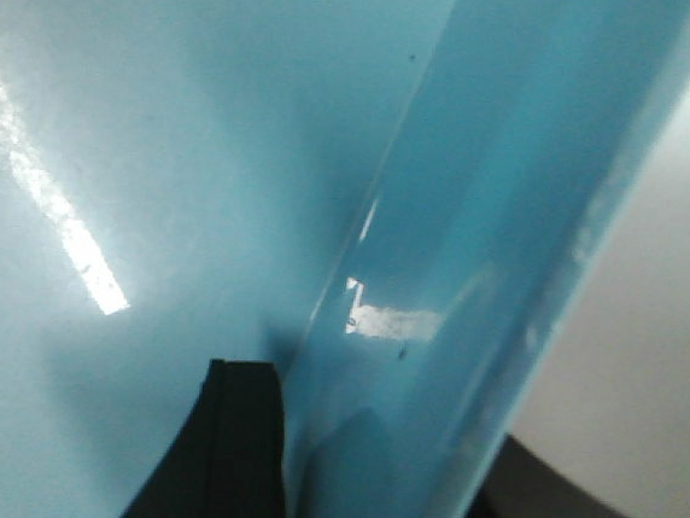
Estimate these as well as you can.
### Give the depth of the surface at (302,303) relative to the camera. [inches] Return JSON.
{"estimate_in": 4.9}

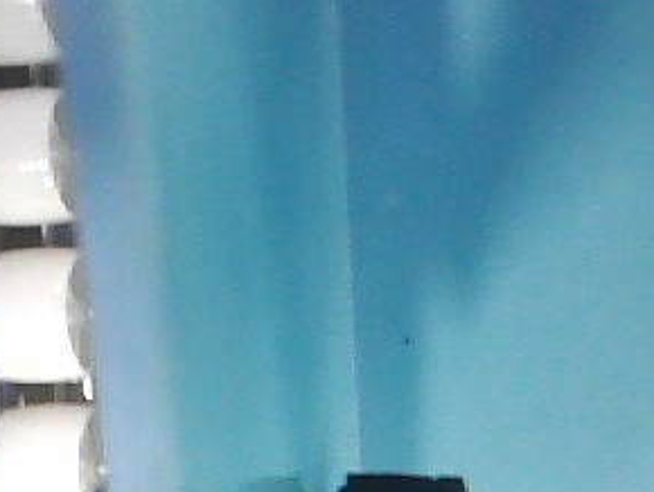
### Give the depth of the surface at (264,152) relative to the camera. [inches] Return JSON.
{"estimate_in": 4.6}

